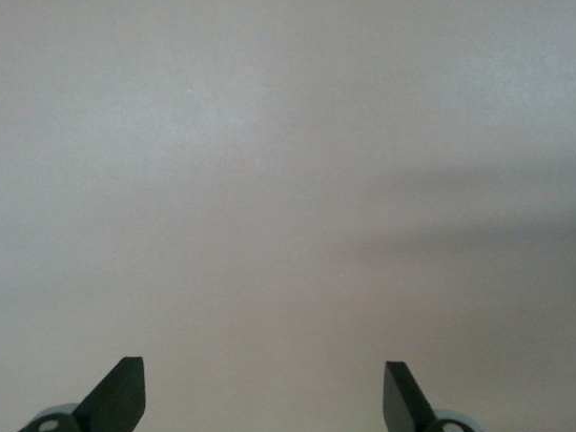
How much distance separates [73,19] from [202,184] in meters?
0.285

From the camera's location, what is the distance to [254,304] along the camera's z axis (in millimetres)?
623

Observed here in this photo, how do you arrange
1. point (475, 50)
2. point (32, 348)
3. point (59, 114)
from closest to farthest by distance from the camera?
point (475, 50) → point (59, 114) → point (32, 348)

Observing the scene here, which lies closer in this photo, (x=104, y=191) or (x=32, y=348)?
(x=104, y=191)

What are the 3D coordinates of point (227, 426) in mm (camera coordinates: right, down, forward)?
(-101, 349, 662)

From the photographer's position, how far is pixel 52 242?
626 mm

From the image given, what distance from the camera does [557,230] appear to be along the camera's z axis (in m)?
0.575

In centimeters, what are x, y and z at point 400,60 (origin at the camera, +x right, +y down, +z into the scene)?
(15.2, -20.9, 55.1)

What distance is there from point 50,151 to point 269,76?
1.118ft

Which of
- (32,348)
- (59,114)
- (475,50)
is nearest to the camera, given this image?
(475,50)

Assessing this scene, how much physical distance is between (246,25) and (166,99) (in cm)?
14.9

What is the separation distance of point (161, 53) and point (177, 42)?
0.026 meters

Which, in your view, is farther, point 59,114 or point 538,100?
point 59,114

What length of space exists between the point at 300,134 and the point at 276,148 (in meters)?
0.038

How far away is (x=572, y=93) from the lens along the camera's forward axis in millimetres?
544

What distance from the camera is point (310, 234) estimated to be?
0.599 meters

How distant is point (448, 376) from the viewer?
623mm

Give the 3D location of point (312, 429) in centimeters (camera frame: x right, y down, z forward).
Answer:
(4.0, 35.0, 65.3)

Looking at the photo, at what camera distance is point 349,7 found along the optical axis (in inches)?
21.42

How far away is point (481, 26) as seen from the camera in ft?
1.763

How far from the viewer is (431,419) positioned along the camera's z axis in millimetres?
112

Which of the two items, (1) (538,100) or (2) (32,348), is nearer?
(1) (538,100)

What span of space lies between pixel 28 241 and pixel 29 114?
0.192 m
